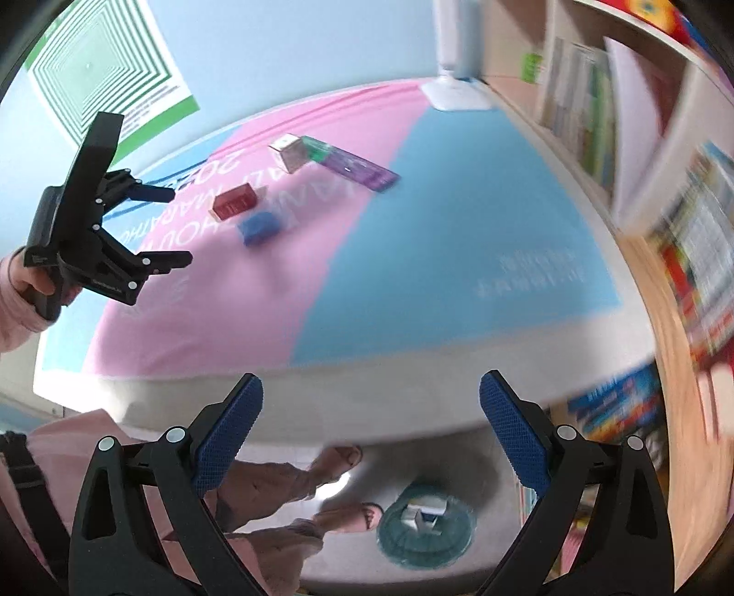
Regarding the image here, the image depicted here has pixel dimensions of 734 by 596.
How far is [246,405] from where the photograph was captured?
93 mm

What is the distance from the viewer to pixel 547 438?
0.064 meters

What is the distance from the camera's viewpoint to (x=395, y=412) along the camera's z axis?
0.216 m

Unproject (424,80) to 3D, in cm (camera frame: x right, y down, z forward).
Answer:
(12.1, -49.3, 48.4)

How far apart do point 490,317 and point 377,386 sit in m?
0.117

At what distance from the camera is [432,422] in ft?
0.685

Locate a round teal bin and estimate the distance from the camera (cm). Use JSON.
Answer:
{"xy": [427, 527], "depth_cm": 63.9}

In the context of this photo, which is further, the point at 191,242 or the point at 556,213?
the point at 191,242

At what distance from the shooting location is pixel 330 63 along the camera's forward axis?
1.519 feet

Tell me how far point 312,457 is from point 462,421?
0.850 meters

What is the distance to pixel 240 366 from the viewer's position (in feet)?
0.832

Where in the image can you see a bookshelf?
[620,138]

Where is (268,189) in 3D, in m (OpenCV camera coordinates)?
(-0.149, -0.160, 0.369)

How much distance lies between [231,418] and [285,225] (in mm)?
285

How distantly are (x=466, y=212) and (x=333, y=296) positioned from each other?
0.567 feet

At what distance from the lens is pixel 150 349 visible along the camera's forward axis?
282mm

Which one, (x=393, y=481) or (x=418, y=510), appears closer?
(x=418, y=510)

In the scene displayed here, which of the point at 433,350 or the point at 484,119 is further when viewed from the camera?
the point at 484,119

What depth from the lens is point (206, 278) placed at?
31.3 cm
